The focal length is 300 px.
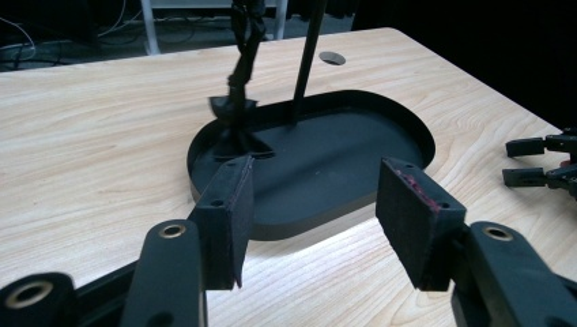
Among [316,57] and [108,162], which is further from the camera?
[316,57]

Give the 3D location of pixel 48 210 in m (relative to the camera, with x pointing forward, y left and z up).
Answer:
(0.253, 0.208, -0.040)

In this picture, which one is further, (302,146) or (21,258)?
(302,146)

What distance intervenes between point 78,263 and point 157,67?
0.293m

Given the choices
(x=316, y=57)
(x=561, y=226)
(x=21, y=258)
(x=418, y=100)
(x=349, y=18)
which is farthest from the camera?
(x=349, y=18)

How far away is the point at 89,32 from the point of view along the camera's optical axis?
4.203ft

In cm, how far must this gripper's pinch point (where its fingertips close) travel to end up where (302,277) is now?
16.3

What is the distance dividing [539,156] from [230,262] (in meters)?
0.519

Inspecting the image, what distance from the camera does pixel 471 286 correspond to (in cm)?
6.5

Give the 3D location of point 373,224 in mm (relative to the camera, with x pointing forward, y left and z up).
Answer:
(298, -86, -61)

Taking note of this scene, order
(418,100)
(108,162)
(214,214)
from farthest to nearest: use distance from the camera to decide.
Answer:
(418,100) > (108,162) > (214,214)

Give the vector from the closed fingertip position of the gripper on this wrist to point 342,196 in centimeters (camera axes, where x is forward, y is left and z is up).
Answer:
(20.1, -4.7, -2.8)

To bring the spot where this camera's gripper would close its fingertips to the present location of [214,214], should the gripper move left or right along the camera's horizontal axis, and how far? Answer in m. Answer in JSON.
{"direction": "left", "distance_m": 0.028}

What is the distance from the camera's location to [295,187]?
0.313 metres

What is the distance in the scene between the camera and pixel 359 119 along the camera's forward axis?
413 millimetres

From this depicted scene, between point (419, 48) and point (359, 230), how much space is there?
50.7 cm

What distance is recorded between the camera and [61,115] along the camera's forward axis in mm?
330

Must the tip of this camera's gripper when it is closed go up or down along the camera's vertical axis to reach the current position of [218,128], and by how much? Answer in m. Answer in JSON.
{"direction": "up", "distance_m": 0.047}

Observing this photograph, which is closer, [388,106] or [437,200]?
[437,200]

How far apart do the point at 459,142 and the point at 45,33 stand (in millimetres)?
1892

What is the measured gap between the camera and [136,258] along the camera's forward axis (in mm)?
239

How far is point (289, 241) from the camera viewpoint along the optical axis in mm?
271

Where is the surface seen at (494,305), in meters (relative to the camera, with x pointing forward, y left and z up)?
(0.052, -0.037, -0.025)

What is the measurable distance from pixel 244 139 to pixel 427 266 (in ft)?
0.813

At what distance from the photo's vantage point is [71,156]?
11.62 inches

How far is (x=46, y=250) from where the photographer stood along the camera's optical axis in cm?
23.1

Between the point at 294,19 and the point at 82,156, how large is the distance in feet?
7.220
